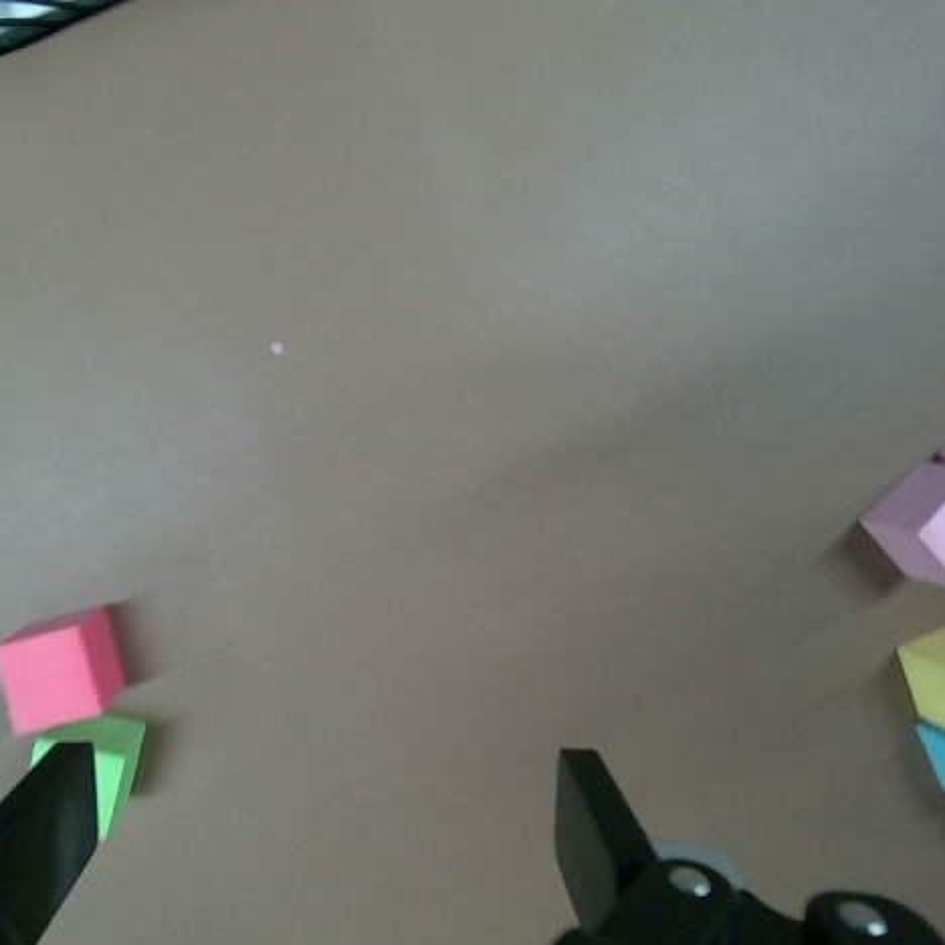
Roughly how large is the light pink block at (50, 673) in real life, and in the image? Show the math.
Real size ~ 7.6 cm
Edge pixels: (3, 687), (117, 655)
Size in the image = sqrt((117 - 3)**2 + (687 - 655)**2) = 118 px
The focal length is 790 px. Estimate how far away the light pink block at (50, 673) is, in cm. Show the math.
Distance = focal length * real size / size in the image = 790 * 7.6 / 118 = 50.9 cm
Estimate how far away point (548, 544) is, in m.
0.574
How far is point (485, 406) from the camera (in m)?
0.563
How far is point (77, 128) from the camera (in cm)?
53.2
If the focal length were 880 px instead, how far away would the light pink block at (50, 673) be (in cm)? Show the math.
Distance = focal length * real size / size in the image = 880 * 7.6 / 118 = 56.7 cm
